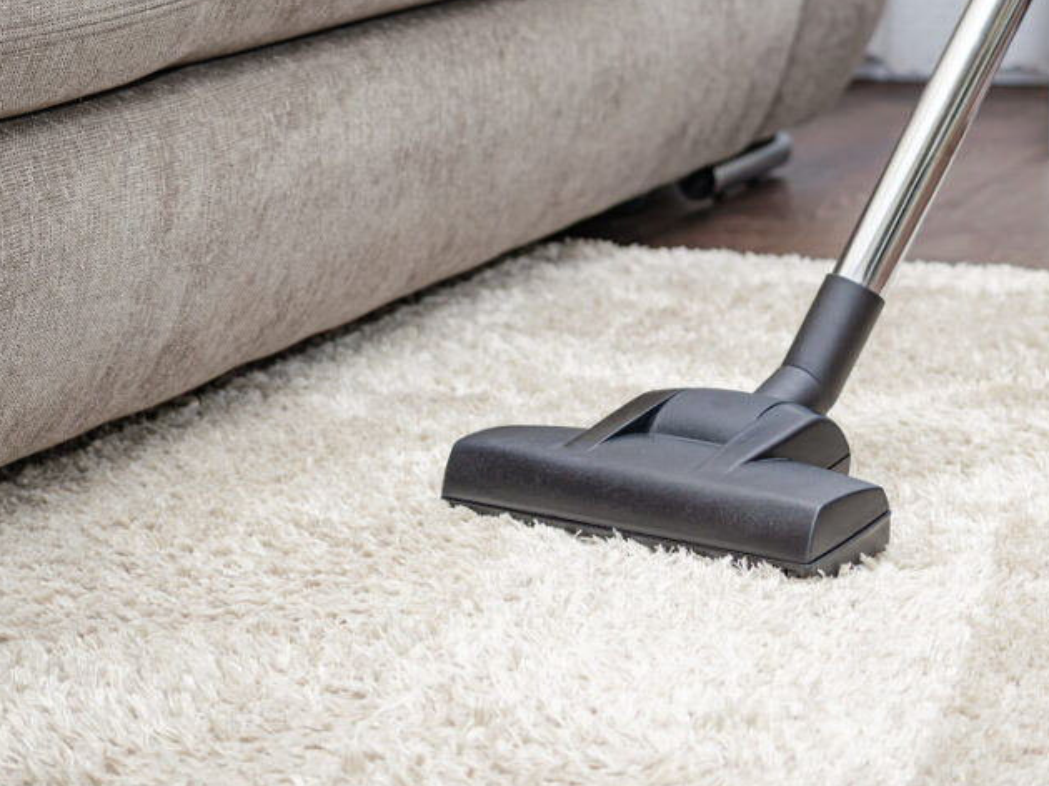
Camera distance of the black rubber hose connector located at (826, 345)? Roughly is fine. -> 5ft.
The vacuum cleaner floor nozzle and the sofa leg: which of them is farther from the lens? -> The sofa leg.
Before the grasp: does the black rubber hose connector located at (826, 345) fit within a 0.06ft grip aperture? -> No.
